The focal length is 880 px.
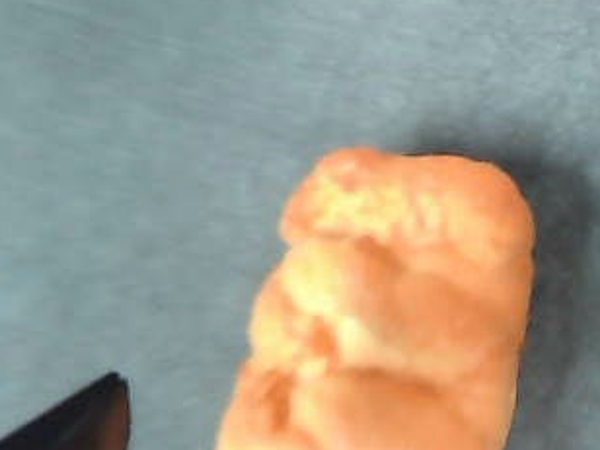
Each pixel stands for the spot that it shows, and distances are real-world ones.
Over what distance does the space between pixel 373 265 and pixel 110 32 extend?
126 mm

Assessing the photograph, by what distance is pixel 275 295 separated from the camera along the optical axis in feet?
0.57

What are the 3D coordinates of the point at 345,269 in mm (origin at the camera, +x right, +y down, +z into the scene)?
(9, 8, 163)

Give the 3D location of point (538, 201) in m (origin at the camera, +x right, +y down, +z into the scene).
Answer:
(0.055, -0.005, 0.201)

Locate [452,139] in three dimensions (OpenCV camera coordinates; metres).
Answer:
(0.037, -0.021, 0.210)

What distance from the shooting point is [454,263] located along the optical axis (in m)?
0.16

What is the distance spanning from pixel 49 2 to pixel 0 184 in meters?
0.06

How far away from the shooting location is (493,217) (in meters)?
0.17

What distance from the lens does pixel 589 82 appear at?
20.2 centimetres

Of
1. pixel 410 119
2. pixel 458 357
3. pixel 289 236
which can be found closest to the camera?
pixel 458 357

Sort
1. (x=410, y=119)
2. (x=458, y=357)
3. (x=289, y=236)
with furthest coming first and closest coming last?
(x=410, y=119)
(x=289, y=236)
(x=458, y=357)

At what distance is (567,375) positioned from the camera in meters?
0.19

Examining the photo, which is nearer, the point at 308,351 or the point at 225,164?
the point at 308,351

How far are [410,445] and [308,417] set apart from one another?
0.02 meters

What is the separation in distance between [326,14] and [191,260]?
0.07m

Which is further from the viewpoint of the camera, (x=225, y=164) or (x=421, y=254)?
(x=225, y=164)

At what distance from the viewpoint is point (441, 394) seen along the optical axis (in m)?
0.16

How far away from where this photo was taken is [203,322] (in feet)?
0.73

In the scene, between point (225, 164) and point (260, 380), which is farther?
point (225, 164)

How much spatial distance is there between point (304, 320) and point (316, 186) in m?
0.03

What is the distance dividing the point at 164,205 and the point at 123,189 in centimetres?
1.3

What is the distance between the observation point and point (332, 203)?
0.18 m

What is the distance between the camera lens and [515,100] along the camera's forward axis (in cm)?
20.7
